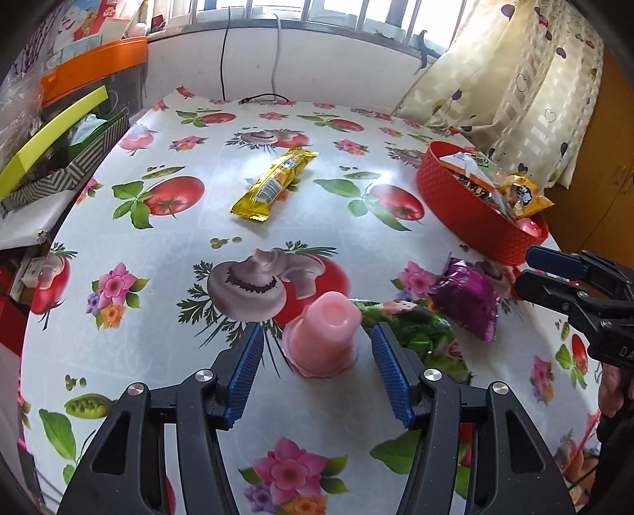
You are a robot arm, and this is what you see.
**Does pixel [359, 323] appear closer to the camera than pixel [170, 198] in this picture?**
yes

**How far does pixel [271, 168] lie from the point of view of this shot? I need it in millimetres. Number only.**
221

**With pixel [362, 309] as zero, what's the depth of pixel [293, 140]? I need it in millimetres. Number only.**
186

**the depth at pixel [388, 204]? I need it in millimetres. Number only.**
255

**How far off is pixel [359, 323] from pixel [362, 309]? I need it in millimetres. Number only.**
20

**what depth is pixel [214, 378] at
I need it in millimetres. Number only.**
74

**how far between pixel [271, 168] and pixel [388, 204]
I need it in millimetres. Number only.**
130

